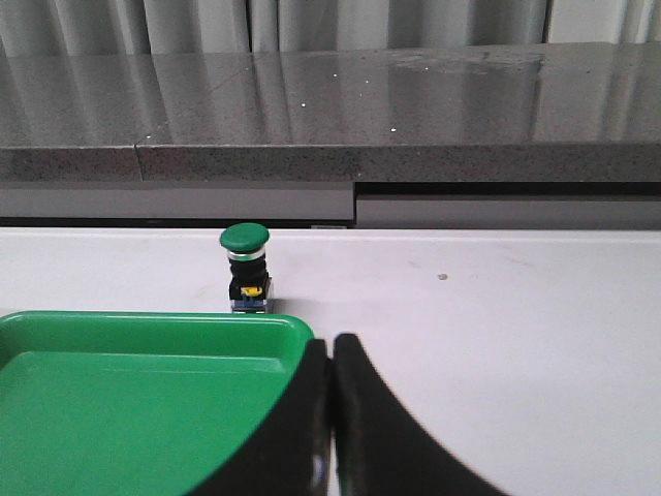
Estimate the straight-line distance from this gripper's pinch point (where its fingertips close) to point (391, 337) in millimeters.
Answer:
288

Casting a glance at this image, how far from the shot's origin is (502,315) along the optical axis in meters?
0.414

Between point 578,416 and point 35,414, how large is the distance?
1.153 ft

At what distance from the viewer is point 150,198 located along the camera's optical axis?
0.568 m

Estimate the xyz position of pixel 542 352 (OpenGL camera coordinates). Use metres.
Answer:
(0.158, -0.085, -0.375)

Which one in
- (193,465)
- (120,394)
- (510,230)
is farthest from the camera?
(510,230)

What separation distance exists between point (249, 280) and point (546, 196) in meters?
0.324

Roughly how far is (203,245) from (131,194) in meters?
0.106

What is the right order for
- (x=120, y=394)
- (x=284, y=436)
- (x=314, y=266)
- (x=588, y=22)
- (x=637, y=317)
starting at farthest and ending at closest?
(x=588, y=22), (x=314, y=266), (x=637, y=317), (x=120, y=394), (x=284, y=436)

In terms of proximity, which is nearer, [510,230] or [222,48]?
[510,230]

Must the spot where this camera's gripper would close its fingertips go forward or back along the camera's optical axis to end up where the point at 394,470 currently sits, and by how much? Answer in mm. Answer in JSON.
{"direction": "back", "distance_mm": 52}

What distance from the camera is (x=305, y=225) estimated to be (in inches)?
22.57

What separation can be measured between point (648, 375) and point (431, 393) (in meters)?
0.150

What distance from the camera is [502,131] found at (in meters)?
0.520

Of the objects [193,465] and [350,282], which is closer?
[193,465]

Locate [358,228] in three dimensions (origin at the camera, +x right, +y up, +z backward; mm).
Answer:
(35, 8, -567)

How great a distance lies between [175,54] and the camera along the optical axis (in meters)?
1.013

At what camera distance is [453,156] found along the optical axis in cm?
49.6

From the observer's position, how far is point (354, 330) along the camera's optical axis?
1.332ft

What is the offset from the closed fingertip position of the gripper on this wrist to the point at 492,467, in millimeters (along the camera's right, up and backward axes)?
(91, -100, -176)

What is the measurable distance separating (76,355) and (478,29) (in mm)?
945

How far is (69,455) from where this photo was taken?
31.0 centimetres

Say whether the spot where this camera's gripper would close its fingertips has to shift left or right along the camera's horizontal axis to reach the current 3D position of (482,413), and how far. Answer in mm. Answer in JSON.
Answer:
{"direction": "right", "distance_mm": 96}

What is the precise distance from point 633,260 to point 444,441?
292 millimetres

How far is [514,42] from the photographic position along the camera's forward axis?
102.4cm

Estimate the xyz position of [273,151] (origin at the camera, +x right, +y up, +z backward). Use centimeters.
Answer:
(-5.5, 8.5, -51.3)

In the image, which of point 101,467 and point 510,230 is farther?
point 510,230
